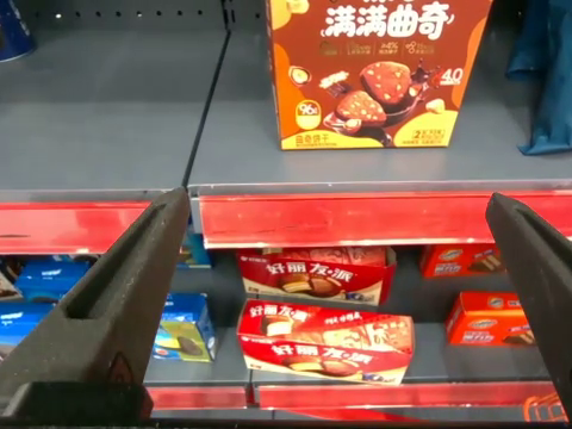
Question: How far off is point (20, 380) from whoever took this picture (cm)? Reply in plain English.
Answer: Maybe 6.6 centimetres.

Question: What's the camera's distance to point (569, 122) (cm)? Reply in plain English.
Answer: 27.0 centimetres, roughly.

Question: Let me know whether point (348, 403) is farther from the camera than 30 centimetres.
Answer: yep

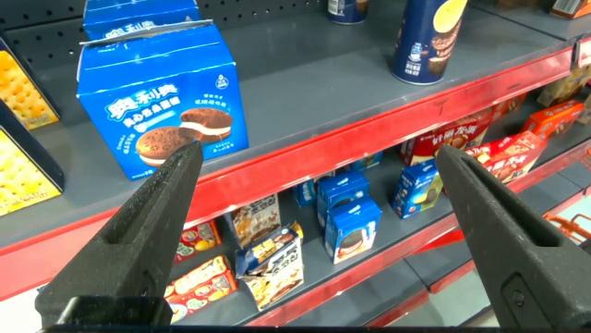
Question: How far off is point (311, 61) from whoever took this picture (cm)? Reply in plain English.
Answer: Maybe 40.5 centimetres.

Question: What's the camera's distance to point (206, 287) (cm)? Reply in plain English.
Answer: 53.8 centimetres, roughly.

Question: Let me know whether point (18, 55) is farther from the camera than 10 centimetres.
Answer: yep

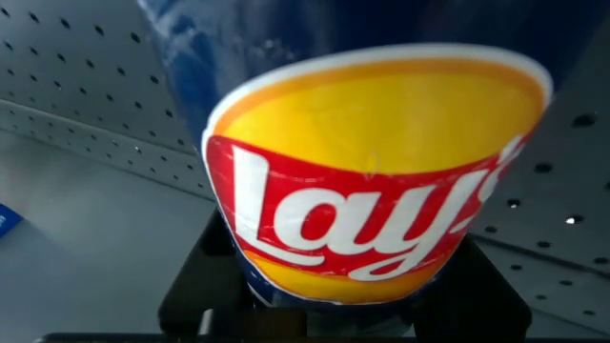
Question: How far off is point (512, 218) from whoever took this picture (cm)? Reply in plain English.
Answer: Maybe 15.5 centimetres.

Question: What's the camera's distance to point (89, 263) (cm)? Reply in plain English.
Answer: 26.6 centimetres, roughly.

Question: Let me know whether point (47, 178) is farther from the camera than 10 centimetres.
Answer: yep

